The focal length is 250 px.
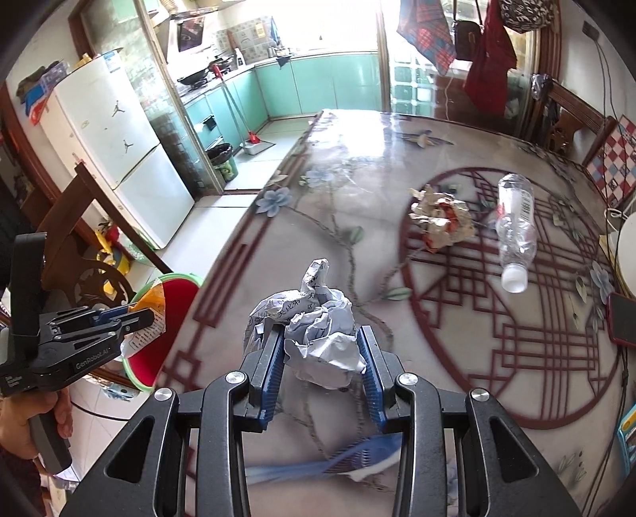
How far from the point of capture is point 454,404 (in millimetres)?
61

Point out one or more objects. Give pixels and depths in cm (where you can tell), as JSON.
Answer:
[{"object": "crumpled white paper ball", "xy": [318, 330], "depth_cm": 10.3}, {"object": "bin", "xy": [175, 282], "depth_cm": 44.3}, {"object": "clear plastic bottle", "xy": [515, 231]}, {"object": "red phone", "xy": [622, 318]}, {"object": "fridge", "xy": [115, 139]}, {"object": "crumpled brownish paper", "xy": [441, 219], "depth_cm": 23.2}]

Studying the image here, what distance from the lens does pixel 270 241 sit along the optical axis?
32.6 centimetres

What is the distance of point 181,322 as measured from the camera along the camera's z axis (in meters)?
0.523

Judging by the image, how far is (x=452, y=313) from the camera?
22.8 cm

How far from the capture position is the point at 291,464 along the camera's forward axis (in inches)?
6.75

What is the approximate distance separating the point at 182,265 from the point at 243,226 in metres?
1.296

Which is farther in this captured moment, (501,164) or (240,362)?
(501,164)

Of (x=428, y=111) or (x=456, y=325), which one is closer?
(x=456, y=325)

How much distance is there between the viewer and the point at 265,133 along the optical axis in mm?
2304

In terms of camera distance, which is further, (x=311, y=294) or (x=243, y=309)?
(x=243, y=309)

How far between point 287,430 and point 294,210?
28.6 centimetres

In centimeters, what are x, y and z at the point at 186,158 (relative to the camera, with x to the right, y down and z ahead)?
(-101.4, -84.1, 154.8)

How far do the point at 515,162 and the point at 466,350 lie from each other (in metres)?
0.440

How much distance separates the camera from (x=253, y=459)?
0.579 ft

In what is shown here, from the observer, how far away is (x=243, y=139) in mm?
2023

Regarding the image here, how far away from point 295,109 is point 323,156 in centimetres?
248.0

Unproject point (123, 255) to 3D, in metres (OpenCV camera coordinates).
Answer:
(-1.500, -0.098, 1.441)
